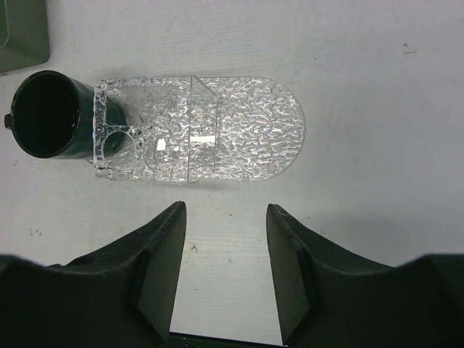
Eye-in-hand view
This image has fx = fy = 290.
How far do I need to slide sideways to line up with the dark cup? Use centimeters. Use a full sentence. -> To be in line with the dark cup, the fingertips should slide 21.0 cm to the left.
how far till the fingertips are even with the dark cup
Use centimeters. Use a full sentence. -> The dark cup lies ahead of the gripper tips, along the gripper axis, by 18.0 cm.
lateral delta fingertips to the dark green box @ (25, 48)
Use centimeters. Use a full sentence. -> The TCP must translate sideways to align with the dark green box, by 25.5 cm to the left.
